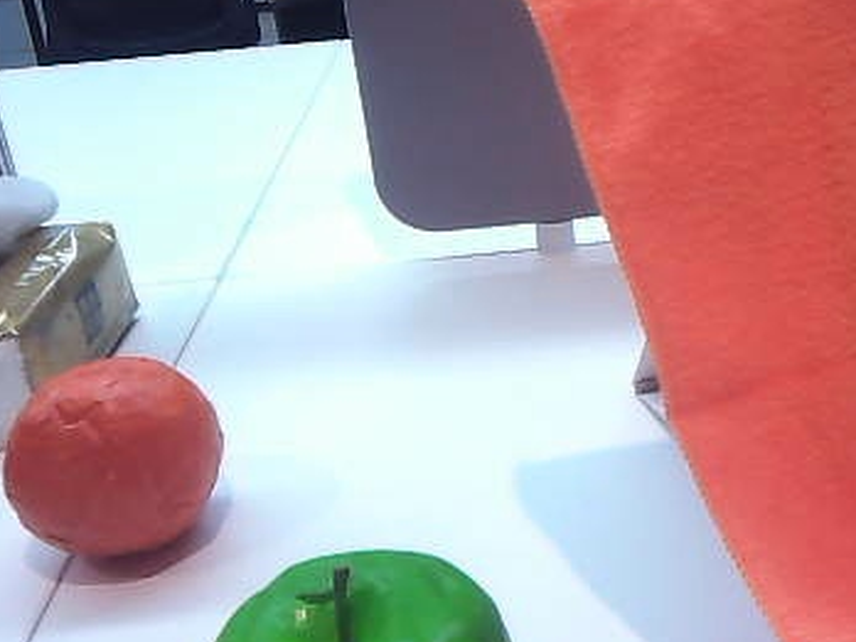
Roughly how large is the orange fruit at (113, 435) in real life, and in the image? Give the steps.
Actual size ≈ 7.2 cm
Edges: (113, 357), (113, 559)
Size in pixels = 559 − 357 = 202 px
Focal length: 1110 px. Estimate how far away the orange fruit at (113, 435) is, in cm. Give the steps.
Distance = focal length × actual size ÷ size in pixels = 1110 × 7.2 ÷ 202 = 39.6 cm
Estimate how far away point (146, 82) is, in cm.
118.1
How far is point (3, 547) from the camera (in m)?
0.433
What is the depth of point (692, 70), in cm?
28.7
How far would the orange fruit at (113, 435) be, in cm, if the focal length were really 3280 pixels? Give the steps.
Distance = focal length × actual size ÷ size in pixels = 3280 × 7.2 ÷ 202 = 116.9 cm
